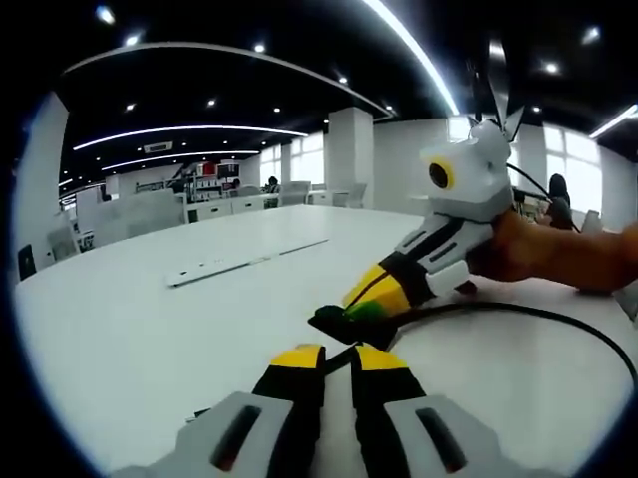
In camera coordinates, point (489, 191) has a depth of 11.0 cm.
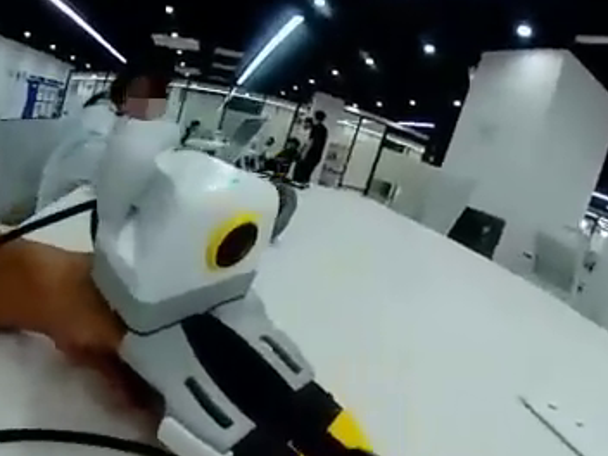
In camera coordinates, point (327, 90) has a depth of 610.4 cm.
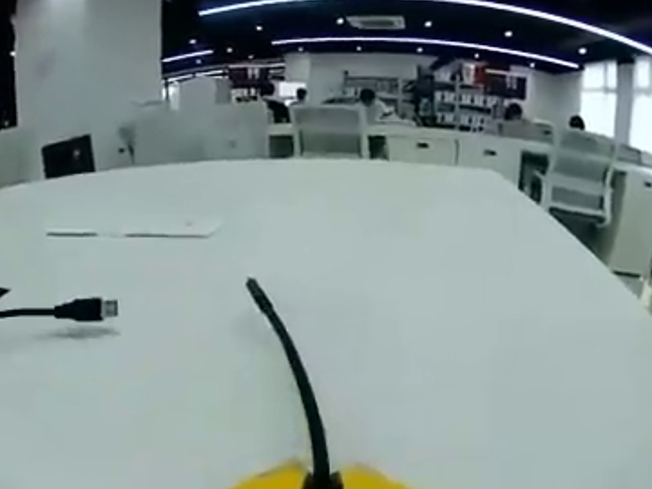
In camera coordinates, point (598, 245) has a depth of 215.6 cm.
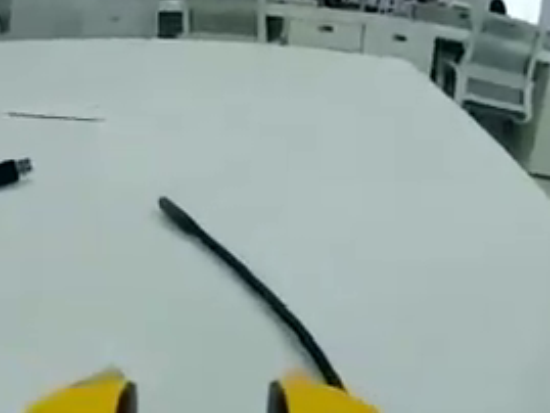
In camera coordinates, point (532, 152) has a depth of 229.1 cm.
